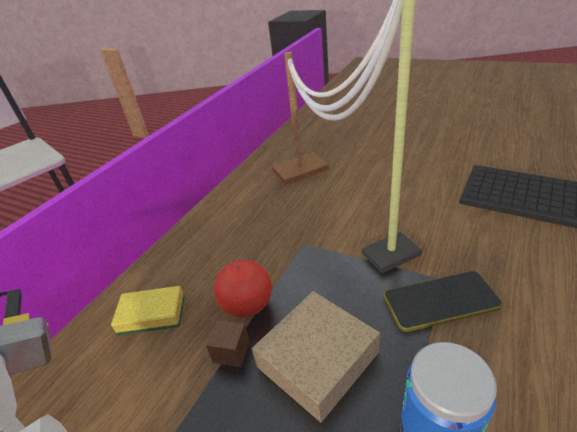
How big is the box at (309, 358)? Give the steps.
Actual size ~ 12.4 cm
Opposite edges: (283, 389), (349, 313)
Size in pixels = sqrt((349 - 283)**2 + (389 - 313)**2) = 101 px
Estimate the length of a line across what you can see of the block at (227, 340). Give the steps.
Actual size ~ 5.4 cm
Opposite edges: (224, 363), (231, 321)
Size in pixels = sqrt((231 - 224)**2 + (363 - 321)**2) = 43 px
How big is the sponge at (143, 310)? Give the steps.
Actual size ~ 9.9 cm
Opposite edges: (114, 315), (183, 305)
Size in pixels = sqrt((183 - 114)**2 + (315 - 305)**2) = 70 px
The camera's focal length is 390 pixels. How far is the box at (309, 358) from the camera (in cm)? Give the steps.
Distance from the camera = focal length * actual size / size in pixels = 390 * 12.4 / 101 = 47.9 cm
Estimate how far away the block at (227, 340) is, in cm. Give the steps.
Distance from the camera = focal length * actual size / size in pixels = 390 * 5.4 / 43 = 49.0 cm
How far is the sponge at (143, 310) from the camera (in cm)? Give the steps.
Distance from the camera = focal length * actual size / size in pixels = 390 * 9.9 / 70 = 55.2 cm
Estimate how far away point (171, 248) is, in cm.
72.1
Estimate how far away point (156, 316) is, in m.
0.563
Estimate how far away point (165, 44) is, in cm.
355.1
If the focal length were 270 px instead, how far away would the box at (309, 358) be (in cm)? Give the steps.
Distance from the camera = focal length * actual size / size in pixels = 270 * 12.4 / 101 = 33.1 cm
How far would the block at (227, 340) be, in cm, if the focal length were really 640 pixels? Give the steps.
Distance from the camera = focal length * actual size / size in pixels = 640 * 5.4 / 43 = 80.4 cm
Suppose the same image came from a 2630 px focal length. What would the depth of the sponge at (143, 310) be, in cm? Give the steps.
Distance from the camera = focal length * actual size / size in pixels = 2630 * 9.9 / 70 = 372.0 cm
